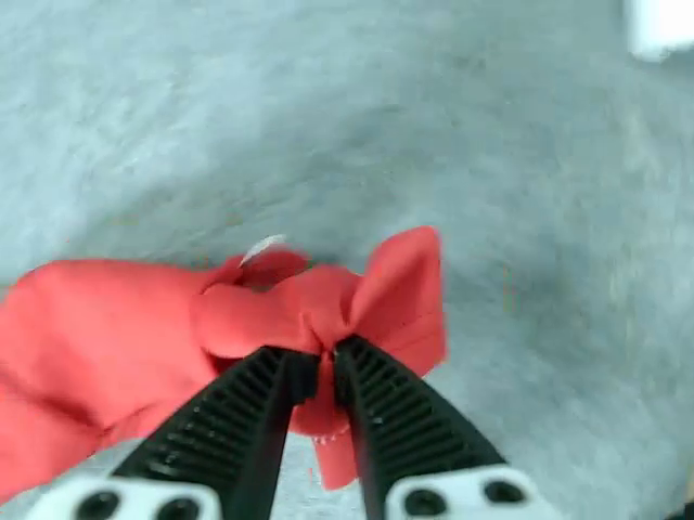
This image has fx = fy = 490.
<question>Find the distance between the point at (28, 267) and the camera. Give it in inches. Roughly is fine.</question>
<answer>11in</answer>
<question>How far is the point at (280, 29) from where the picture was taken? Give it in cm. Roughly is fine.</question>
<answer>26cm</answer>
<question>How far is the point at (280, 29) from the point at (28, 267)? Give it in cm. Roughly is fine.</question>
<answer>20cm</answer>
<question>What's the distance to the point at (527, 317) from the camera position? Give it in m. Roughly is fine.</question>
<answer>0.26m</answer>
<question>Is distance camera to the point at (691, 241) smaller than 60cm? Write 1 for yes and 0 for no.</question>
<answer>1</answer>
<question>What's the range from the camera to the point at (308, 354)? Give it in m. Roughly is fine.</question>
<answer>0.12m</answer>
